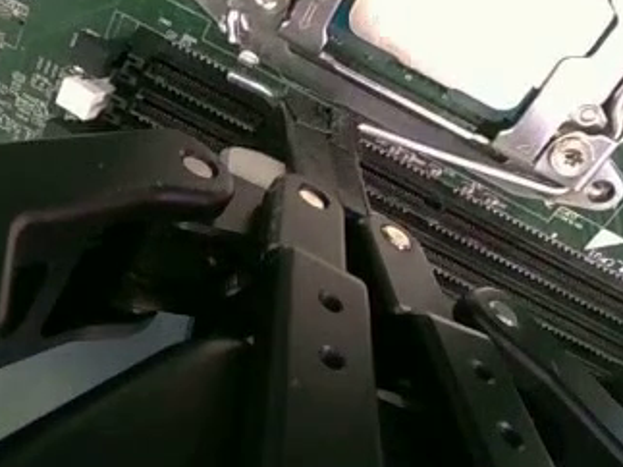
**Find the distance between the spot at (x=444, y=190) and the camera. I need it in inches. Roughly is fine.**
7

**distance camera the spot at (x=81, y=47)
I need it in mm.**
146

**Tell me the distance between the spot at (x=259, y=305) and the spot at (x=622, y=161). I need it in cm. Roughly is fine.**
10

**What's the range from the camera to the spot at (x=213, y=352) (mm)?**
86

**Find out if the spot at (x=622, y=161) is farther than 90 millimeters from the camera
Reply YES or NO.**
YES

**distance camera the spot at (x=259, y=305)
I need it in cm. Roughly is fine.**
10

